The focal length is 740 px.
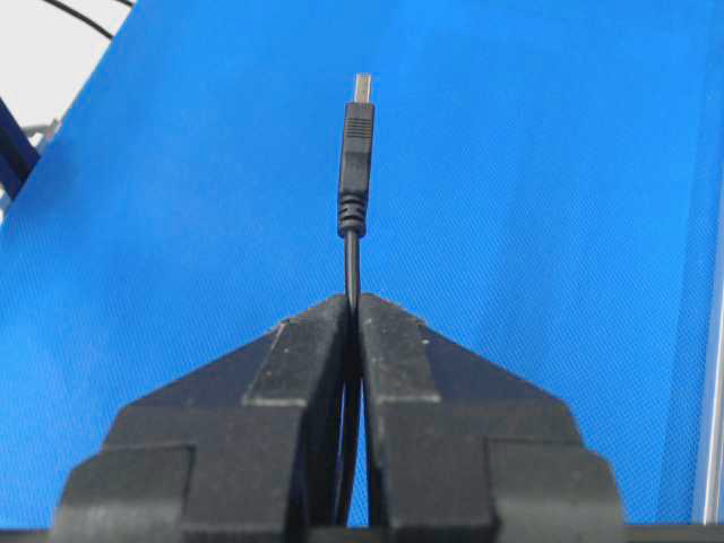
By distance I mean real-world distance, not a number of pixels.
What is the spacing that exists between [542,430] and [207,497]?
0.04 metres

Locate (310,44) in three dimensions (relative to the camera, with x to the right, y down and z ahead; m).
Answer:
(-0.019, -0.098, 0.303)

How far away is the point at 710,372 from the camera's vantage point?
23.3cm

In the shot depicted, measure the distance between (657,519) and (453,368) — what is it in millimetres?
154

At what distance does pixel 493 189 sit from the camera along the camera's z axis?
10.62 inches

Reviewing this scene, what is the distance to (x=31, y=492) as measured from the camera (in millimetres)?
224

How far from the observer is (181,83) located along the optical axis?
0.29 metres

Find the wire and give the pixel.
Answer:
(356, 158)

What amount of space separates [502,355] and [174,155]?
0.14m

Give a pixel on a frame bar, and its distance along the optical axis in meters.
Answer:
(712,430), 0.221 meters

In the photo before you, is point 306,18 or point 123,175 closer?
point 123,175

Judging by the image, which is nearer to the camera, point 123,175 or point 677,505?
point 677,505

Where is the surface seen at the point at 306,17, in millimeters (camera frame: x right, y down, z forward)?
(-22, -111, 310)

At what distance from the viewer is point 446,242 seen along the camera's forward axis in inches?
10.26

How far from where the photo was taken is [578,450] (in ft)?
0.24

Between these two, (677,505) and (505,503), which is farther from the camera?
(677,505)

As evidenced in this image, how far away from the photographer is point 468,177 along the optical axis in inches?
10.73

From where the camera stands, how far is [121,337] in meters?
0.25

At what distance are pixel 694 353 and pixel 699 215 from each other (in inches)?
2.12
